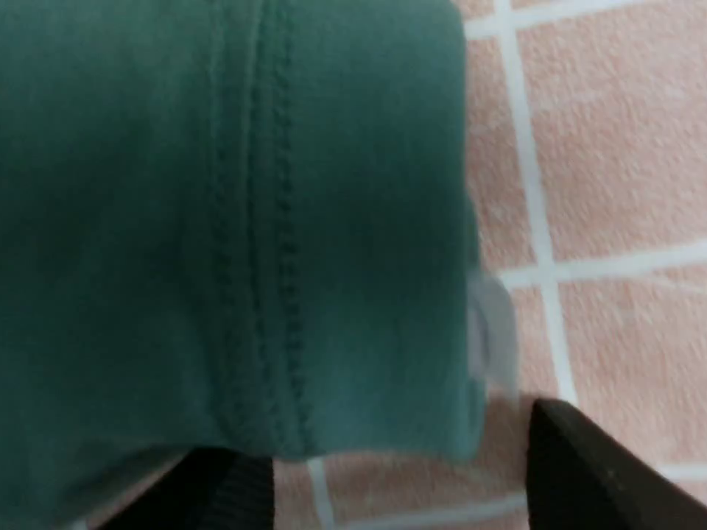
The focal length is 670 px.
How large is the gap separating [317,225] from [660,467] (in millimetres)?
77

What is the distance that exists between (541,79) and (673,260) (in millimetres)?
38

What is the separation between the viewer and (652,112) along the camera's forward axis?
0.105 metres

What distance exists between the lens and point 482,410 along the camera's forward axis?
117 mm

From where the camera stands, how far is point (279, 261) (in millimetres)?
101

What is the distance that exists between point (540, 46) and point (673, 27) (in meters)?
0.020

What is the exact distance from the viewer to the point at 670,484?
84mm

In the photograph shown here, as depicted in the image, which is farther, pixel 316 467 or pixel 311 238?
pixel 316 467

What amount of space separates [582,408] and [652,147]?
0.152ft

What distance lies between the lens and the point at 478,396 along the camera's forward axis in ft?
0.380

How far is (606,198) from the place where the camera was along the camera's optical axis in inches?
4.30

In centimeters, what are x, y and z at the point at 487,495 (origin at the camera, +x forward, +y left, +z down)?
(12.3, -2.5, 4.3)

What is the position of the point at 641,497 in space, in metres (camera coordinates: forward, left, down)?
(0.080, -0.035, 0.028)

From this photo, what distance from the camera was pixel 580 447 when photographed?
0.093m

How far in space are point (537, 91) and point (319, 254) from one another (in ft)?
0.142

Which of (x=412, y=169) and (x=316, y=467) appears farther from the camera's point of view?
(x=316, y=467)

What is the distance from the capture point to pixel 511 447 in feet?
0.392

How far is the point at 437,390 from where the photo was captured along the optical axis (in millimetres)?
107

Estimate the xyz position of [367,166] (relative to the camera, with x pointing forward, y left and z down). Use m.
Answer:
(0.101, -0.002, -0.015)

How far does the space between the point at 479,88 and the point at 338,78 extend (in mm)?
23
